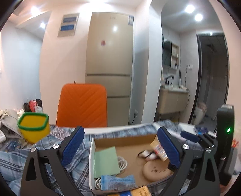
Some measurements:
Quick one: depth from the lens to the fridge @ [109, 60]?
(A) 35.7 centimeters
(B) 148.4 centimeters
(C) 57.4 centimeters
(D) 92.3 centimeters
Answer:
(D) 92.3 centimeters
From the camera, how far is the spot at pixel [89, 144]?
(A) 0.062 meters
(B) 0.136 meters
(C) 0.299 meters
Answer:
(C) 0.299 meters
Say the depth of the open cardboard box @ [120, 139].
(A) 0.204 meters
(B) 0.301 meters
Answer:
(B) 0.301 meters
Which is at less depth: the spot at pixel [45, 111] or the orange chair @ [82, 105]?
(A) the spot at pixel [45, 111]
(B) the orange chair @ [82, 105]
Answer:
(B) the orange chair @ [82, 105]
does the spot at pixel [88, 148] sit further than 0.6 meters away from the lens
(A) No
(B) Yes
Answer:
(A) No
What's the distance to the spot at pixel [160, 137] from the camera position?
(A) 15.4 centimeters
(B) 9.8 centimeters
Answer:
(B) 9.8 centimeters
